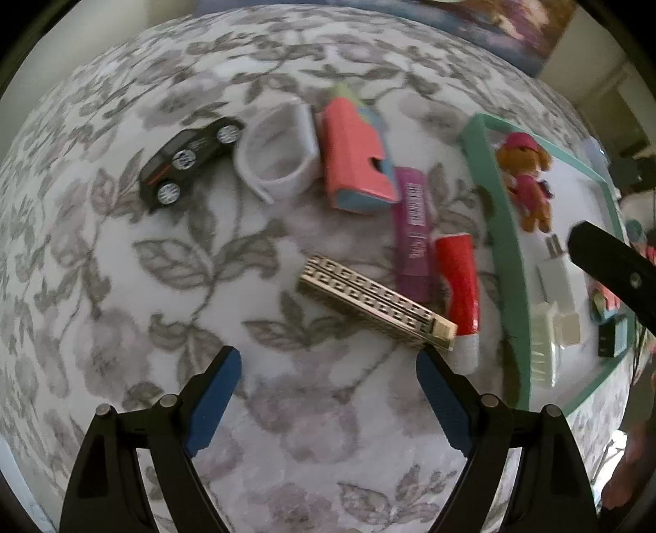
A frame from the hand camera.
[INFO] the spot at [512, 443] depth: 5.3 cm
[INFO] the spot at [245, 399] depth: 11.3 cm
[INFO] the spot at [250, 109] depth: 14.0 cm
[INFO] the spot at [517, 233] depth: 11.1 cm
